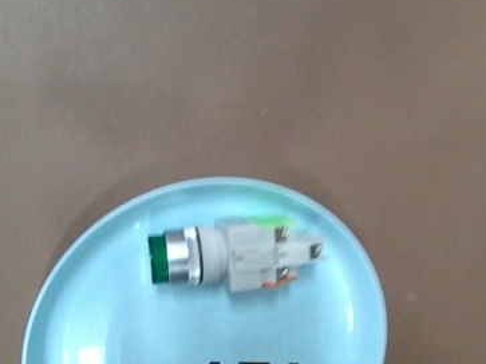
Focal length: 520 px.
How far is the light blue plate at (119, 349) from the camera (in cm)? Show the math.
Physical span: about 18.0 cm
Edges: (23, 355), (382, 295)
Span in pixels = sqrt((382 - 23)^2 + (355 - 295)^2) = 364 px
Depth = focal length * physical span / span in pixels = 520 * 18.0 / 364 = 25.7 cm
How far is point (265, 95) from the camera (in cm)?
25.9
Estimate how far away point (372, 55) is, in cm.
27.2
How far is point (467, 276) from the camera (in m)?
0.320
